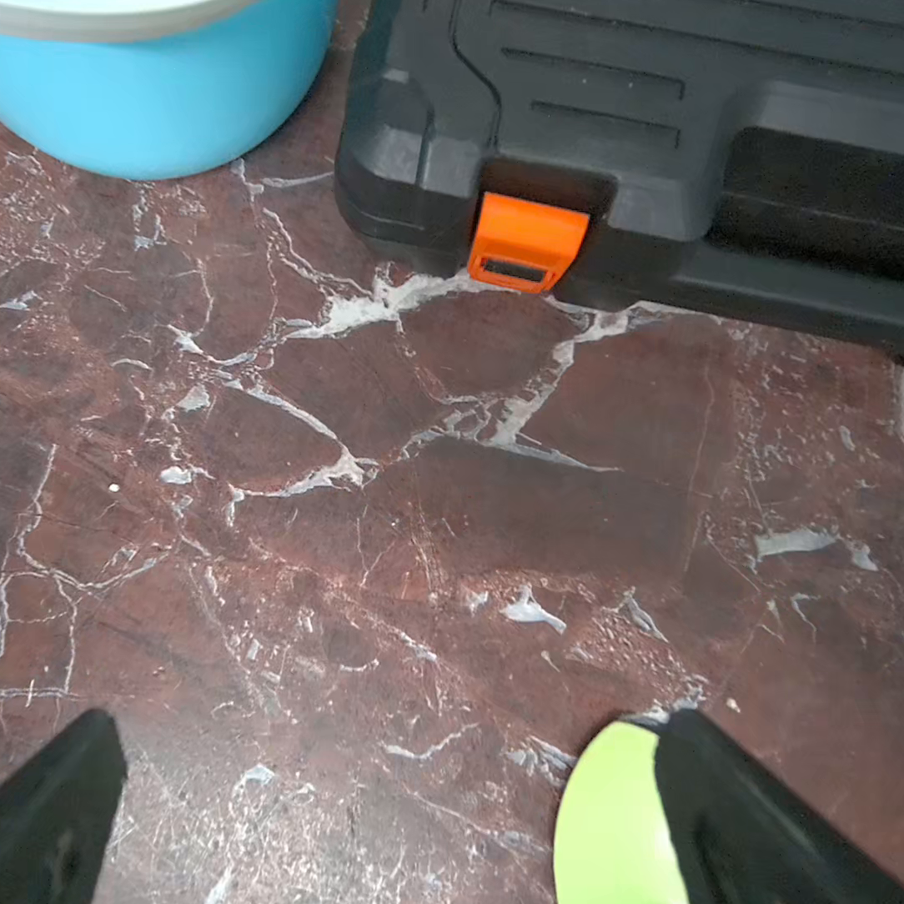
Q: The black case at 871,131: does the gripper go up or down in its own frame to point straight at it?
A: The gripper should go up.
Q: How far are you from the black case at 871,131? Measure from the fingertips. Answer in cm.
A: 23 cm from the fingertips.
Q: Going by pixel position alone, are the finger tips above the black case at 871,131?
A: No.
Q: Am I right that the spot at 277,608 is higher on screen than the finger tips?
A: Yes.
